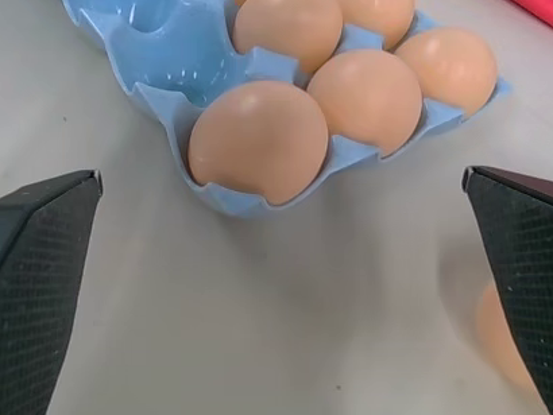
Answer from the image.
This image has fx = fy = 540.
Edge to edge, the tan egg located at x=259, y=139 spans 4.1 cm.
